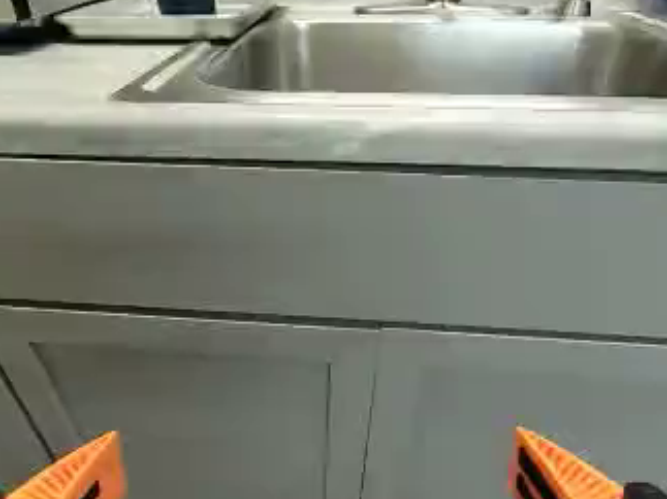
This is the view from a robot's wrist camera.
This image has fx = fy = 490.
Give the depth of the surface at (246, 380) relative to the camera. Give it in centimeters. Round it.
56cm

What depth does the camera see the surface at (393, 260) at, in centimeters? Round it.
46cm

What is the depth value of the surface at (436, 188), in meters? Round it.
0.41m

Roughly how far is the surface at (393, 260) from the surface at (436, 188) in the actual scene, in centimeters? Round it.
8cm

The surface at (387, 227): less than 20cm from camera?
no

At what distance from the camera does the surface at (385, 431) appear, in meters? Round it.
0.60m

